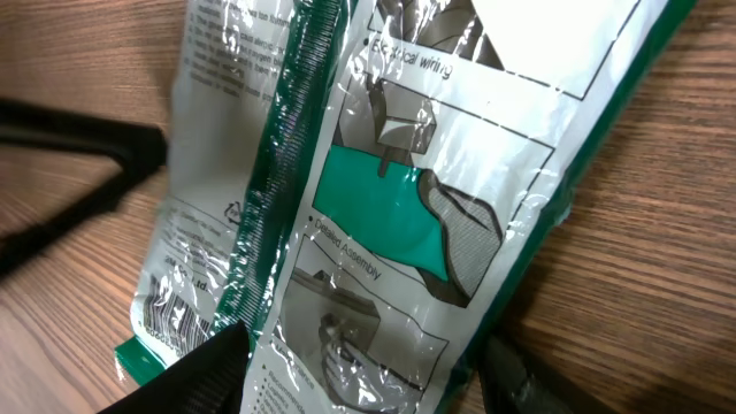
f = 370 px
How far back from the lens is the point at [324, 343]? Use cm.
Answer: The point at [324, 343] sits about 10.3cm away.
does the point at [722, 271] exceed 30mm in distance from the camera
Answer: Yes
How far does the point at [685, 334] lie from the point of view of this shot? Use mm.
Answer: The point at [685, 334] sits about 75mm away.
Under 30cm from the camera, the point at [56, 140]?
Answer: Yes
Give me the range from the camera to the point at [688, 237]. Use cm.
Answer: It's about 7.3cm away.
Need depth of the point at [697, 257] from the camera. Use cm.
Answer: It's roughly 7.3cm from the lens.
